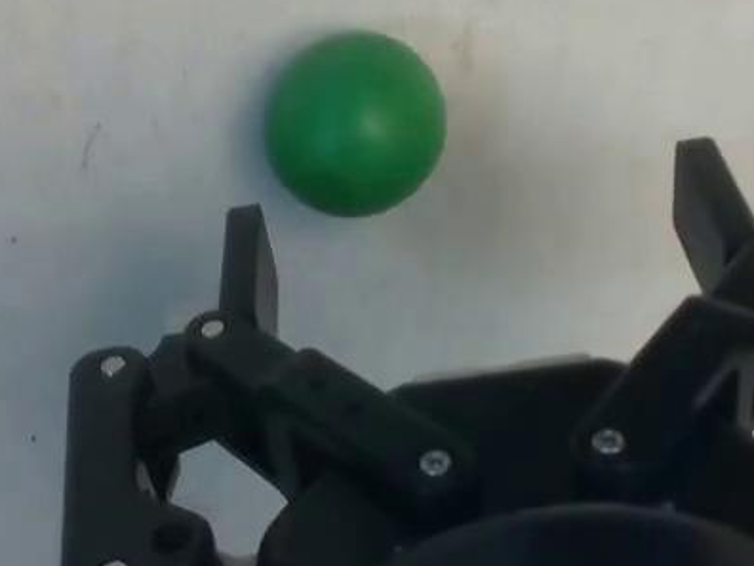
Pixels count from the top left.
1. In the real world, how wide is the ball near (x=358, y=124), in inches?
~1.7 in
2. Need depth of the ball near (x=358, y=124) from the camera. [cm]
~26.0 cm
